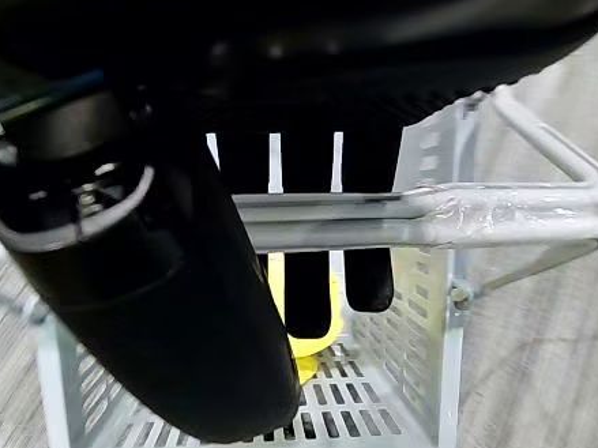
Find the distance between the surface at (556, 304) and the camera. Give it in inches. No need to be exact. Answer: 24 in
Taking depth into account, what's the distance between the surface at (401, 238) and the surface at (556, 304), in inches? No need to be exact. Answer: 24 in
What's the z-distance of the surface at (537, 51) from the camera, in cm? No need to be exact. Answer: 6 cm
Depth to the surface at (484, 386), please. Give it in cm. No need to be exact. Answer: 58 cm
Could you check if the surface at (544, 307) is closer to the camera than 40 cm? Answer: no
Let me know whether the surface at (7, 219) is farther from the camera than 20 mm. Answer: yes
